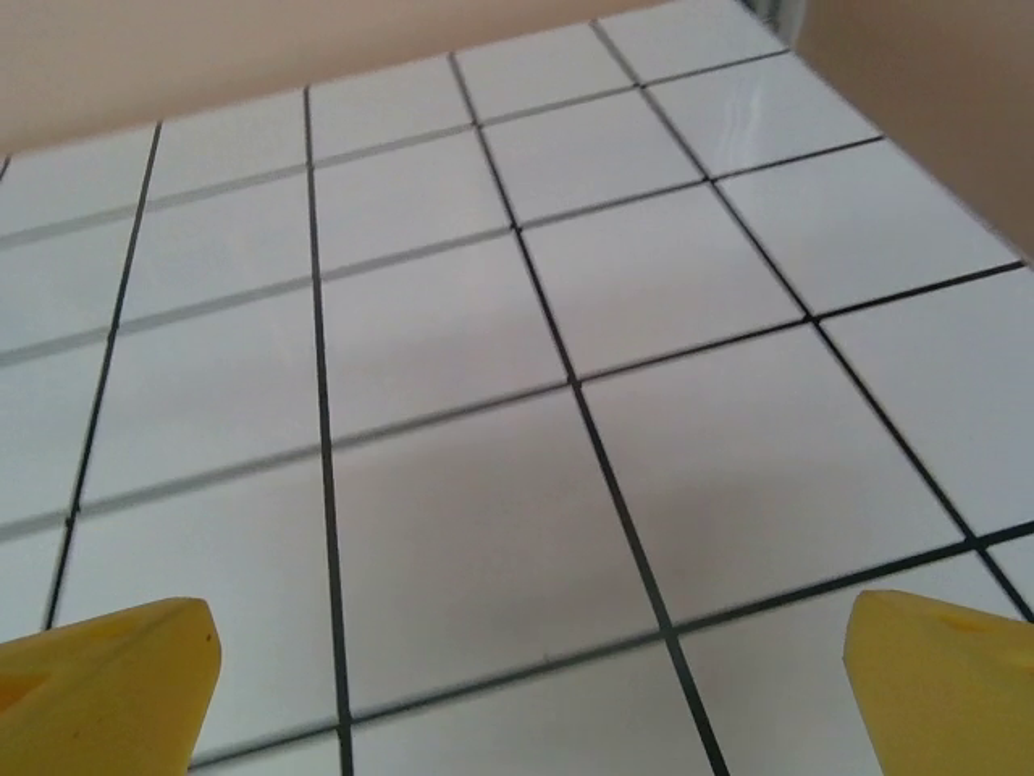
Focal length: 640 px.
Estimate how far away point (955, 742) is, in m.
0.07
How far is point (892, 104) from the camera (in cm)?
37.2
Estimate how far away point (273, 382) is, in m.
0.27
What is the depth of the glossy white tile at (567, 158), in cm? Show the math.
Physical span ≈ 9.2 cm
Endpoints: (503, 174), (668, 135)
Apparent span = sqrt((668 - 503)^2 + (174 - 135)^2) = 170 px
Distance from the camera = focal length * physical span / apparent span = 640 * 9.2 / 170 = 34.6 cm
